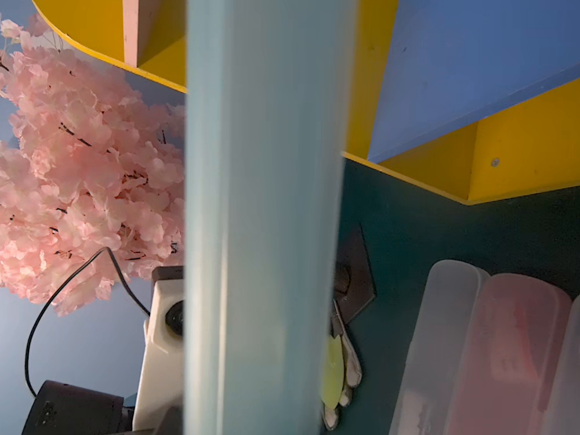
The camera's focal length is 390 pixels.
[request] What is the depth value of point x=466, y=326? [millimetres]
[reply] Roughly 433 millimetres.
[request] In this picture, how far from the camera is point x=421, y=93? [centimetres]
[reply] That's 38.5 centimetres.
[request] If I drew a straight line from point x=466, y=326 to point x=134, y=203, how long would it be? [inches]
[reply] I get 15.5 inches.
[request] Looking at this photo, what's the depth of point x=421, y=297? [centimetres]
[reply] It's about 52.5 centimetres away.
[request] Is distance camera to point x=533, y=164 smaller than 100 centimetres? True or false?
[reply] true
